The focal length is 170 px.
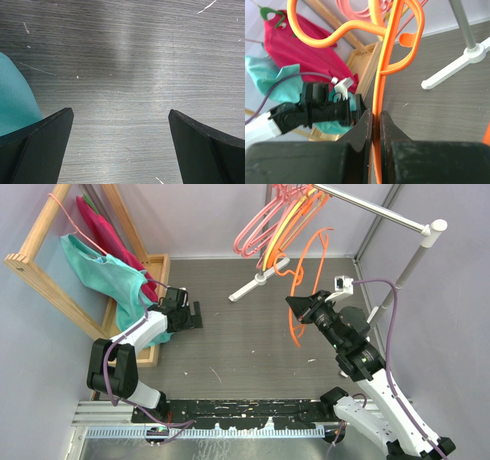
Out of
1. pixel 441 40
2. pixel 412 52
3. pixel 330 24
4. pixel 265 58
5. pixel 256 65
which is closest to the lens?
pixel 412 52

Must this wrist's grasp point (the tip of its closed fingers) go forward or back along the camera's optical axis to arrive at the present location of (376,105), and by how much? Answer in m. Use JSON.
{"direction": "back", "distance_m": 0.020}

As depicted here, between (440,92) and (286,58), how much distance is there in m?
0.495

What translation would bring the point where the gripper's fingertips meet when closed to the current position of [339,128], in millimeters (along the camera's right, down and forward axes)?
(-111, 114, 471)

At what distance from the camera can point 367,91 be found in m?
0.782

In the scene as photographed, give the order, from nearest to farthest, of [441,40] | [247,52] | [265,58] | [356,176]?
[356,176] → [265,58] → [441,40] → [247,52]

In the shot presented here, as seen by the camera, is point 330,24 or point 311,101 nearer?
point 311,101

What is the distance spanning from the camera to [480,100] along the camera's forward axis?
1.365 feet

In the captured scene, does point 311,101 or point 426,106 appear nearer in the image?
point 311,101

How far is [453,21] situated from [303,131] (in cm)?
74.4

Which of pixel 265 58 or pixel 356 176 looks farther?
pixel 265 58

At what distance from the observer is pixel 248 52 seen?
679 mm

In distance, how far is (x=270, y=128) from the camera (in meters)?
0.407

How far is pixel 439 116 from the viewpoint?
18.68 inches

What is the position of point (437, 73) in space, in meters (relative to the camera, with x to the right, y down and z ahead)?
(0.232, -0.063, 0.533)

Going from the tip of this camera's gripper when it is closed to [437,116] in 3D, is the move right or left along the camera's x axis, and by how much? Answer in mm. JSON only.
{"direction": "right", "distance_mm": 201}

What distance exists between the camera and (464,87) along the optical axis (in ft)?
1.524

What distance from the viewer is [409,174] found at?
0.030 meters

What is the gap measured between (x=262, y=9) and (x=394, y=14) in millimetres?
685

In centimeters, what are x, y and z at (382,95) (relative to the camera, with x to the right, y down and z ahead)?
(1.2, 0.3, 12.8)

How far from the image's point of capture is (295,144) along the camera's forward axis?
3.5cm

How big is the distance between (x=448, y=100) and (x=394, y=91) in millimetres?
228

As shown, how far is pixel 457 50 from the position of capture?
0.547 meters

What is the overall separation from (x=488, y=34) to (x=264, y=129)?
2.256 ft

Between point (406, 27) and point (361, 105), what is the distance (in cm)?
43.6

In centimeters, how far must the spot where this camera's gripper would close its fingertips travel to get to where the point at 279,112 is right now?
34.7

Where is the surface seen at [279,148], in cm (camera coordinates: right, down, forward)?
(-1.8, 1.2, 3.5)
